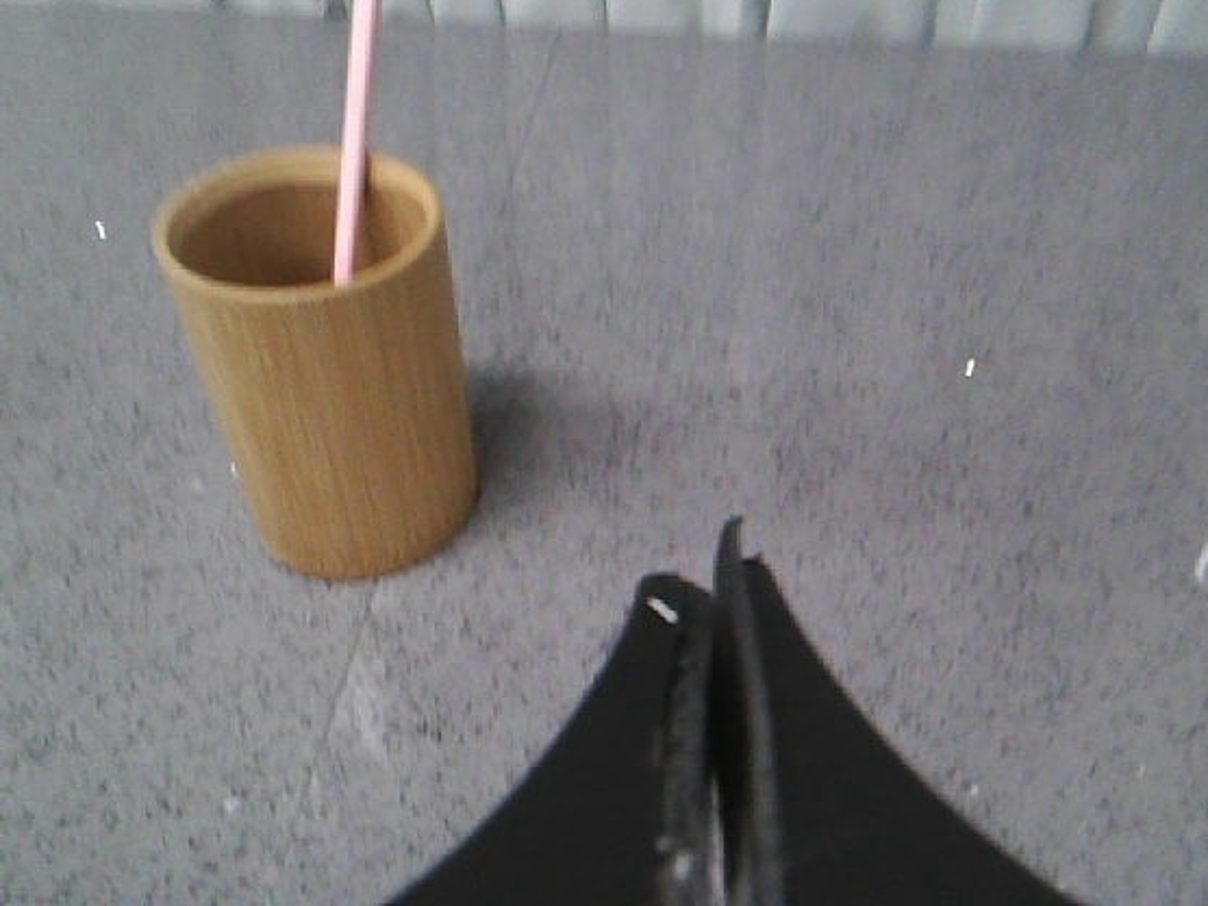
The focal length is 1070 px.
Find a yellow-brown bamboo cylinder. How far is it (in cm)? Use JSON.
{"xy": [335, 383], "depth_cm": 31.4}
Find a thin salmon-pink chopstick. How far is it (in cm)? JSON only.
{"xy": [350, 129], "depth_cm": 34.0}
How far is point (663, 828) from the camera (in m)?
0.069
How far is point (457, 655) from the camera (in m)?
0.359
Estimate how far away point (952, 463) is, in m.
0.431
